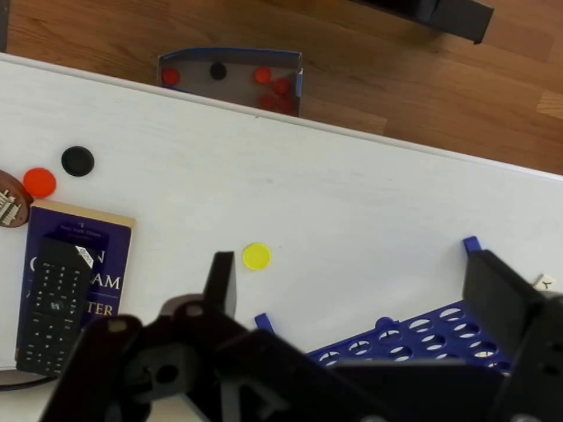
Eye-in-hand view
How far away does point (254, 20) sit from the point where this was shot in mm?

1004

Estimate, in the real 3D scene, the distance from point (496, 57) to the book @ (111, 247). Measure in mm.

1034

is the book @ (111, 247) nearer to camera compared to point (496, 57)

yes

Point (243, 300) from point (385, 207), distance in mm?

197

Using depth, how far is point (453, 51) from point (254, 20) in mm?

490

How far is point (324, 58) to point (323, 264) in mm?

691

